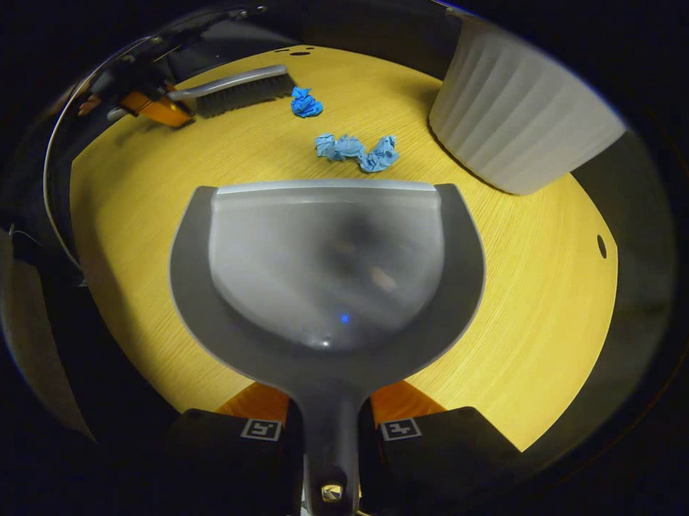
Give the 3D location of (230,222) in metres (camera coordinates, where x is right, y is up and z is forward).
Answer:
(-0.088, 0.032, 0.159)

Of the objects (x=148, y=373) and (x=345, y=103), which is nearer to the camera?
(x=148, y=373)

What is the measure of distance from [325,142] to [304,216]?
9.9 cm

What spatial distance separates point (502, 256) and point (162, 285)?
31.0 centimetres

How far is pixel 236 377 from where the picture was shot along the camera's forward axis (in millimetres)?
136

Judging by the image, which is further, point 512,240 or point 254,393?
point 512,240

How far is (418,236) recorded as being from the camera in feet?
0.55

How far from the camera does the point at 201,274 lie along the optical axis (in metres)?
0.14

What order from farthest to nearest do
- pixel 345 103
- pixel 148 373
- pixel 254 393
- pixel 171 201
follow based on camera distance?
1. pixel 345 103
2. pixel 171 201
3. pixel 148 373
4. pixel 254 393

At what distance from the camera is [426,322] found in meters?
0.14

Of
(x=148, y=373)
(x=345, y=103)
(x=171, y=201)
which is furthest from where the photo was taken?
(x=345, y=103)

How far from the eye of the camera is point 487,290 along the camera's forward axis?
171mm

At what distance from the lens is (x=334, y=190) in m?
0.16

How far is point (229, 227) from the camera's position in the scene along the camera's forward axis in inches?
6.23

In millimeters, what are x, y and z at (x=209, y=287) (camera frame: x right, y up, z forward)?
(-93, -23, 139)

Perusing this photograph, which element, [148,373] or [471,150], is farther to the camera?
[471,150]

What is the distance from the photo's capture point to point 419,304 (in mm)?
153

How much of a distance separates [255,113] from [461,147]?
24.7cm

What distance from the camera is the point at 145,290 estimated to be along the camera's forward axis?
14.7 cm

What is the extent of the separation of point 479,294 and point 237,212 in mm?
183

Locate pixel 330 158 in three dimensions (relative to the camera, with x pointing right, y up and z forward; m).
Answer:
(-0.012, 0.108, 0.200)

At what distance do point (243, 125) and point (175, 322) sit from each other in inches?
9.92

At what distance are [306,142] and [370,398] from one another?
0.812 feet
